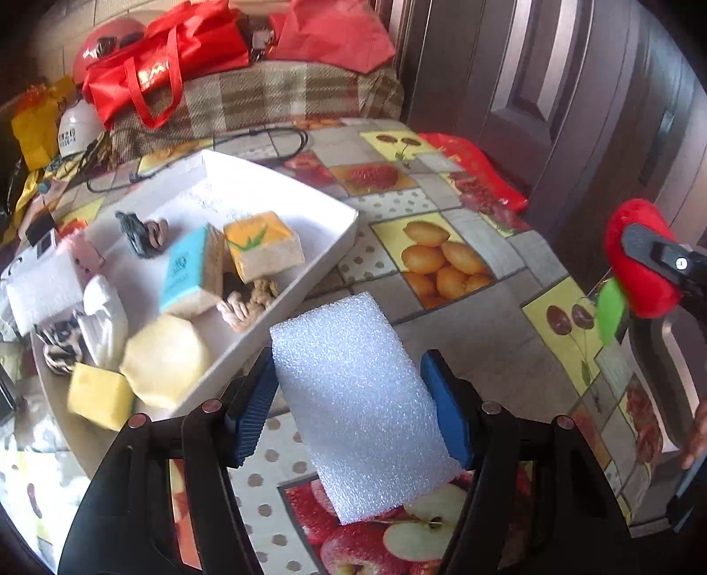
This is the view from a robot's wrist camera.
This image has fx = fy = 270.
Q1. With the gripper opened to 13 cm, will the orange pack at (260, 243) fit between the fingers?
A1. Yes.

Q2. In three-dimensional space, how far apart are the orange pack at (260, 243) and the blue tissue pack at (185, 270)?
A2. Roughly 6.3 cm in a straight line.

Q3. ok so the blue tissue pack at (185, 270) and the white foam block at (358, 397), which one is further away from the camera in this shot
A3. That would be the blue tissue pack.

